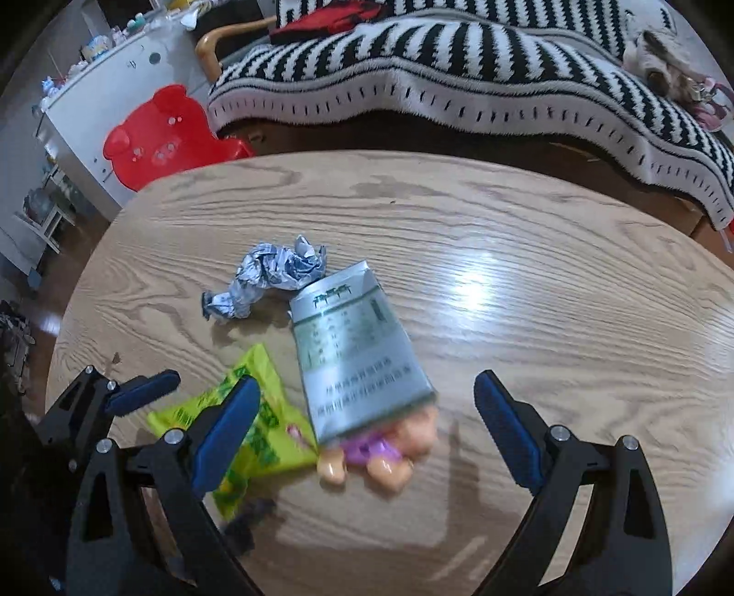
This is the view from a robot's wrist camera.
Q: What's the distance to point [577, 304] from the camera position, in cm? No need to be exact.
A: 15
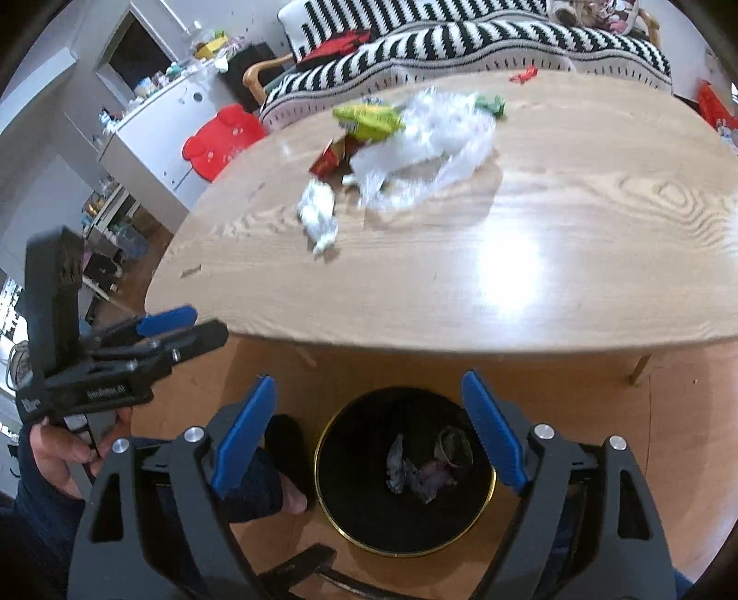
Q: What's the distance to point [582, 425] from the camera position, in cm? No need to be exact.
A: 41
